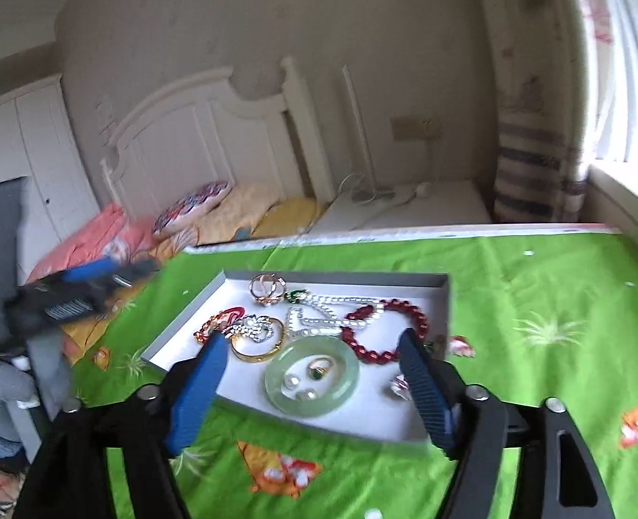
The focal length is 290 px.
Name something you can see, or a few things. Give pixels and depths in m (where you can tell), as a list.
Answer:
- jade bangle [312, 380]
- gold bangle [260, 349]
- green cloth [547, 290]: 0.234 m
- grey tray [331, 277]: 0.320 m

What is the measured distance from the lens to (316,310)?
31.4 centimetres

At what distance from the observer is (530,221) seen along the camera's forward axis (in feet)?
1.89

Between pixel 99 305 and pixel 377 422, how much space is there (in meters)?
0.20

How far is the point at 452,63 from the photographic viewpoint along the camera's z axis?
28.20 inches

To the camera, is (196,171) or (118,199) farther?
(118,199)

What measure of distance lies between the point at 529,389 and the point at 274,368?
0.21 meters

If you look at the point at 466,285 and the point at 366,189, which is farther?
the point at 366,189

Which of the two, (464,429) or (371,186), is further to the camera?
(371,186)

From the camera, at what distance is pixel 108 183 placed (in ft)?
5.10

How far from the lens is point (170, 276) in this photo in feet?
1.60

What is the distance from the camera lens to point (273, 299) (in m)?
0.34

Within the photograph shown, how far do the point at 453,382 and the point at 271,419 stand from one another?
0.507 feet

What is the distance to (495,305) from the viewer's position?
0.24m

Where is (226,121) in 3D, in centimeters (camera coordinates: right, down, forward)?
(-38.5, -57.8, 107.3)

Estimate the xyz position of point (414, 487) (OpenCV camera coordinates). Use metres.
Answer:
(0.061, 0.143, 0.133)

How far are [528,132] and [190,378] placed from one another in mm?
760

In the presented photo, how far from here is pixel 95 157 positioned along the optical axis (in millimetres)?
1552
